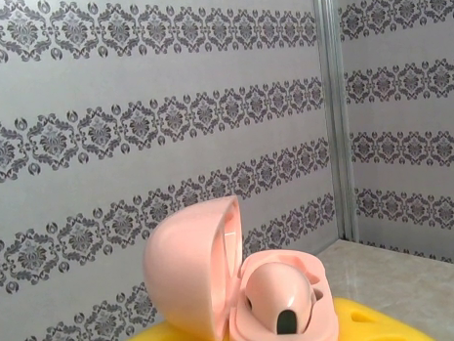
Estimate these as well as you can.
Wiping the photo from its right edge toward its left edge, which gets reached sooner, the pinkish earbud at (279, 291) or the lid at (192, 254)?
the pinkish earbud

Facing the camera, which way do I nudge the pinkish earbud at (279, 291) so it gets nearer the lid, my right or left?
right

